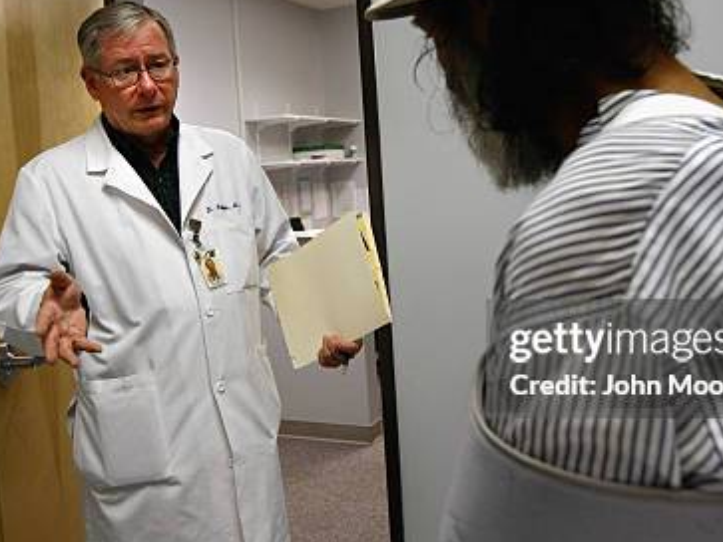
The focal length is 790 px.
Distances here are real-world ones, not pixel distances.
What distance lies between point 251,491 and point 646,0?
1.18 m

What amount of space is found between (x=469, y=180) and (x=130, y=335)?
33.1 inches

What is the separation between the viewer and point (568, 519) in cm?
58

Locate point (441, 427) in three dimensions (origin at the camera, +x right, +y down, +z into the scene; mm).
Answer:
(193, 376, 1936)

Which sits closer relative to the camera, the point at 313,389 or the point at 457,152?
the point at 457,152

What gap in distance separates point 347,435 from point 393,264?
2386mm

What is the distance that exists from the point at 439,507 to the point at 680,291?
1.54 meters

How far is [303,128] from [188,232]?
3.57 m

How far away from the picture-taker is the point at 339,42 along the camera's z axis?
5.33 meters

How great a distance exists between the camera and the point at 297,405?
4281 millimetres

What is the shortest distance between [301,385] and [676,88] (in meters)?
3.70

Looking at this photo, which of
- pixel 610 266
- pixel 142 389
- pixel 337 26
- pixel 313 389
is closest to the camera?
pixel 610 266

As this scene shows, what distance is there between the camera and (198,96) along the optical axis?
4094mm

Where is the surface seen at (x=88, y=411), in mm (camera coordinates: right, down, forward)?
(-511, 262, 1514)

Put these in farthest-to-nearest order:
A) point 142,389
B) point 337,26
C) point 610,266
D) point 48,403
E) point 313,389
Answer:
point 337,26 > point 313,389 > point 48,403 > point 142,389 > point 610,266

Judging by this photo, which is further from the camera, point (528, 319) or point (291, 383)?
point (291, 383)

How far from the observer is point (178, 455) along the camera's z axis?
151 centimetres

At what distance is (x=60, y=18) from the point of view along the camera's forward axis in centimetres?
196

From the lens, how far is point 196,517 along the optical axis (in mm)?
1517

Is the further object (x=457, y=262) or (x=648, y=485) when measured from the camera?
(x=457, y=262)

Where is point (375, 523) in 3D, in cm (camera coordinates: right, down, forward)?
(5, 93, 300)

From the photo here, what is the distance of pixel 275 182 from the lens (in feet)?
15.8

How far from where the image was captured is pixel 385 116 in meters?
1.91
